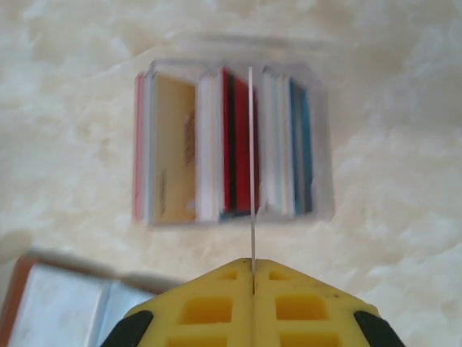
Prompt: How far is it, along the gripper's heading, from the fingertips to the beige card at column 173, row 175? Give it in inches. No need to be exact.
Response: It's 4 inches.

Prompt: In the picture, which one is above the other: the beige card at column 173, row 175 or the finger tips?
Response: The beige card at column 173, row 175 appears above the finger tips in the picture.

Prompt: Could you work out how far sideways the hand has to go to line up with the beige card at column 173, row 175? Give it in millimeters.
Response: That's 45 millimeters to the left.

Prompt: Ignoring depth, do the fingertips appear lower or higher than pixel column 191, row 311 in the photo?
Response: The fingertips are higher in the photo.

